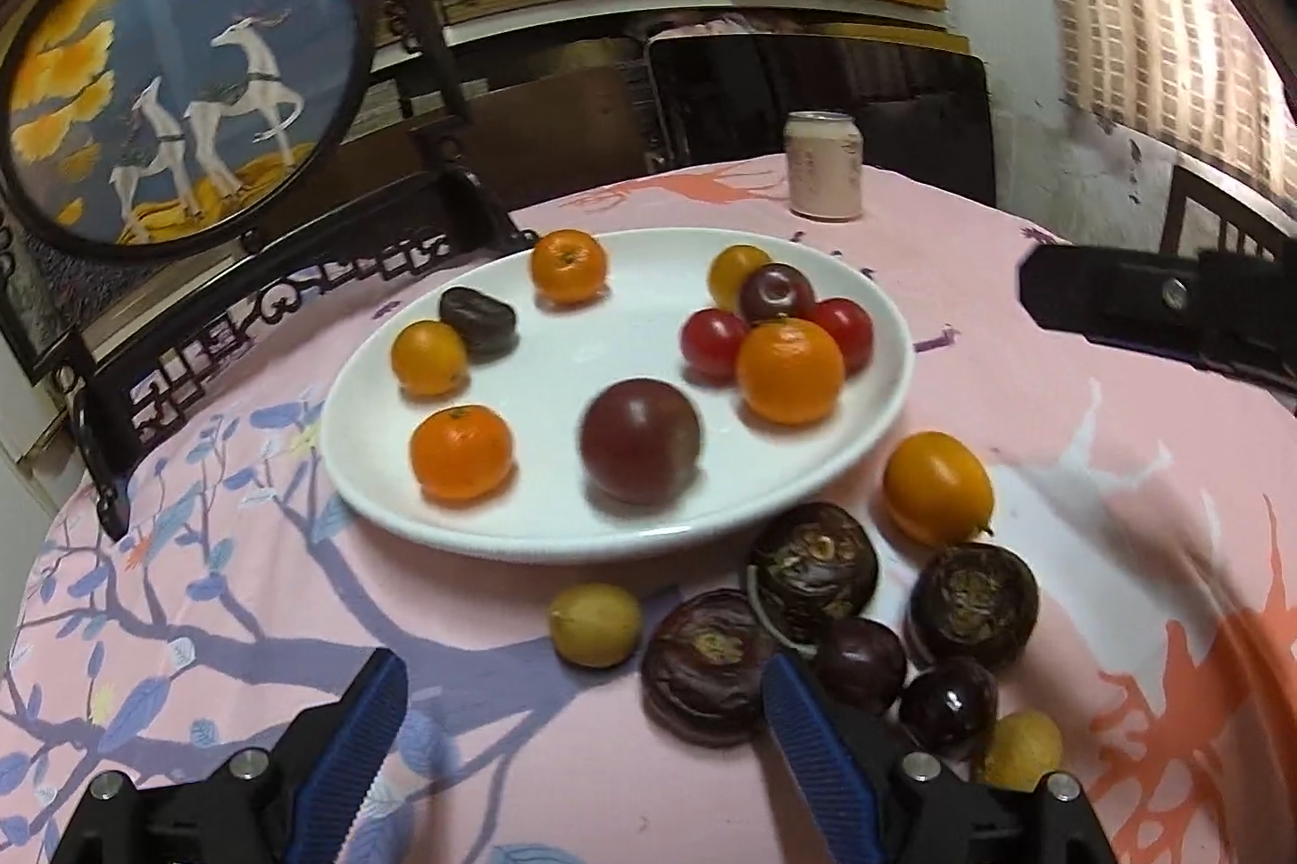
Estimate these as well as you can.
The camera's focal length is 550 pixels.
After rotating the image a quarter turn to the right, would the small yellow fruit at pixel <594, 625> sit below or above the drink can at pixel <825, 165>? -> above
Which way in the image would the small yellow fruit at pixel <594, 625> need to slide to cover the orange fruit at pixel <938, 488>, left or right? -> right
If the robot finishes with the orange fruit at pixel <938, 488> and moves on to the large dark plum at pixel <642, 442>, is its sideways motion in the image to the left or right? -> left
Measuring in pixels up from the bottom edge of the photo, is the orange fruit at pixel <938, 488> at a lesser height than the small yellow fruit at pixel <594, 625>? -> no
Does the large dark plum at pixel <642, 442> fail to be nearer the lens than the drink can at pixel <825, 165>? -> no
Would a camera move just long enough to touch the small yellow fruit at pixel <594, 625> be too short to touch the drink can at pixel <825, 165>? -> yes
